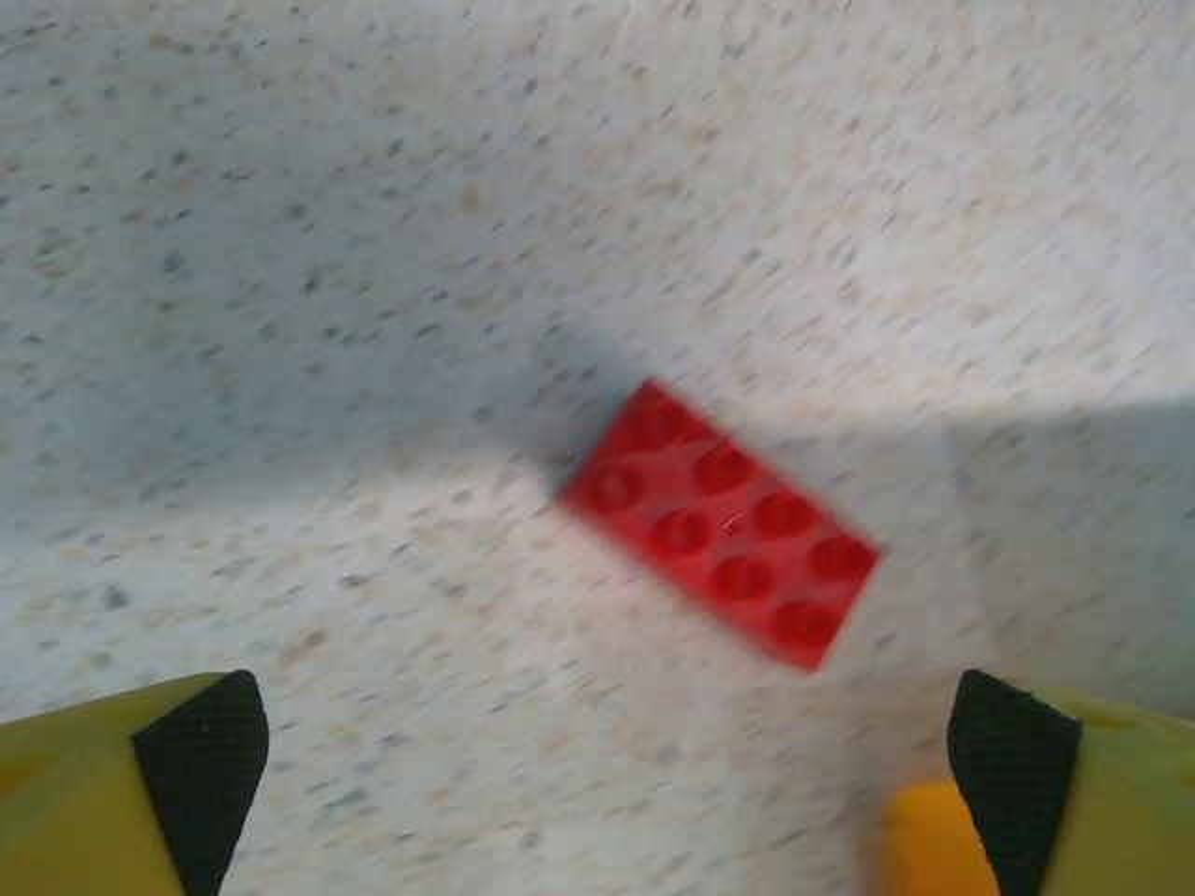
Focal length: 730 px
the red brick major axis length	63 millimetres
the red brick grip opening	32 millimetres
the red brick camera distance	151 millimetres
